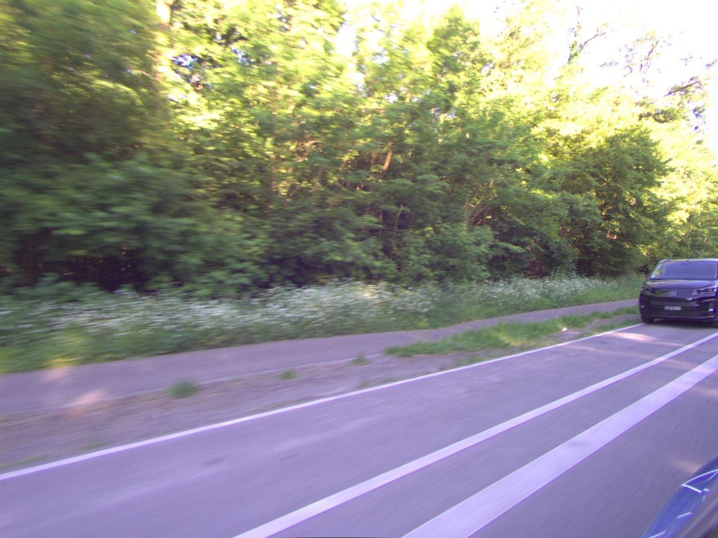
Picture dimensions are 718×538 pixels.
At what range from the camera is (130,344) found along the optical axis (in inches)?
298

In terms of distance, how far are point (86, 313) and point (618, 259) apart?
29575mm

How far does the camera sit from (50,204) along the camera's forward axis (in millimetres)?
7273

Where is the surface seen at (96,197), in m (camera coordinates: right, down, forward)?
(-4.90, -1.29, 8.06)

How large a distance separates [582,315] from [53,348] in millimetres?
14018

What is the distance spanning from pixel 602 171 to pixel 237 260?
73.7 ft

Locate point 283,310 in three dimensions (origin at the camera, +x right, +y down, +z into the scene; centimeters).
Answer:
(-175, 93, 1024)

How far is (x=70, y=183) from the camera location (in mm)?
7952

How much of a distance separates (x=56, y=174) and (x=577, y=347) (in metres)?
10.5

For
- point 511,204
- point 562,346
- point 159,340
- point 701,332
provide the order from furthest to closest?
point 511,204 → point 701,332 → point 562,346 → point 159,340

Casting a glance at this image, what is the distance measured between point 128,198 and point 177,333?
2488mm

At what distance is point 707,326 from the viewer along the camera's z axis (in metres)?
12.3

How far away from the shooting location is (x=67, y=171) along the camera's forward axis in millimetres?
8617

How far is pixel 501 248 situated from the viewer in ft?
67.0

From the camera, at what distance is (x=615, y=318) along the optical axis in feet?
47.9

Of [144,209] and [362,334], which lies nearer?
[144,209]

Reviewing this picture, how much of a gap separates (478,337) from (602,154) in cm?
2013

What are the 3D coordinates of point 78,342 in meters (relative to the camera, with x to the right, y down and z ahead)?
(-4.84, 1.22, 7.49)

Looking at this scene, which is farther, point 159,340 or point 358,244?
point 358,244

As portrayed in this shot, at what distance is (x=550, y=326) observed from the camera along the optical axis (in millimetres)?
12571

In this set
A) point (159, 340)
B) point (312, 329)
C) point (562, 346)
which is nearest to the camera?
point (159, 340)

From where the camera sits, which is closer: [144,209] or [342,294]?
[144,209]

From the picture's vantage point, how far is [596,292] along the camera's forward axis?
21410 mm
